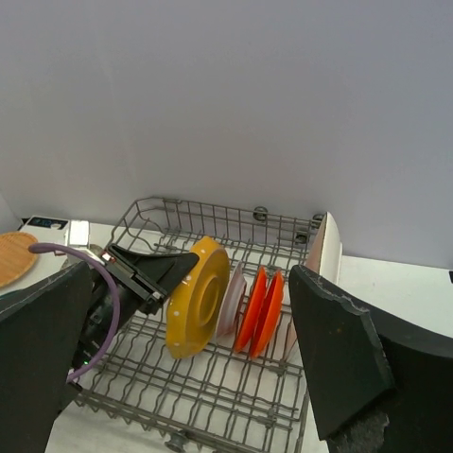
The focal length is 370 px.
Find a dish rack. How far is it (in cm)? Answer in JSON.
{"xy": [217, 399], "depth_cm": 58.3}
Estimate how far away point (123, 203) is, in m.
0.874
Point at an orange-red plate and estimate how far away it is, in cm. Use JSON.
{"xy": [249, 323], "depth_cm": 54.5}
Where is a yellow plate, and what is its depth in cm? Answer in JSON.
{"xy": [195, 303], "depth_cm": 51.5}
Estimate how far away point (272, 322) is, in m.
0.543
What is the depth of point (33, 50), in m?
0.654
